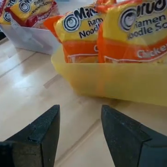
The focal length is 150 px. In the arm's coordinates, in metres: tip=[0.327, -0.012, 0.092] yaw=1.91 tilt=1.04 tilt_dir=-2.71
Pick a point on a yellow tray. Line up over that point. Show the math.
Yellow tray: pixel (135, 83)
Spot straight below the gripper: (87, 151)
Error right in the picture: about 0.061 m
Error up in the picture: about 0.054 m
Picture right, in the arm's axes = (cos(yaw), sin(yaw)) = (cos(1.91), sin(1.91)) = (-0.333, 0.943)
Picture up, in the arm's axes = (-sin(yaw), cos(yaw)) = (-0.943, -0.333)
Move = error right * picture right + error up * picture up = 0.061 * (-0.333, 0.943) + 0.054 * (-0.943, -0.333) = (-0.071, 0.040) m
Target = tip + move = (0.327, -0.012) + (-0.071, 0.040) = (0.256, 0.028) m
Distance to move = sqrt((-0.071)^2 + 0.040^2) = 0.081 m
Lined up to begin with (within 0.02 m)? 0.081 >= 0.02, so no
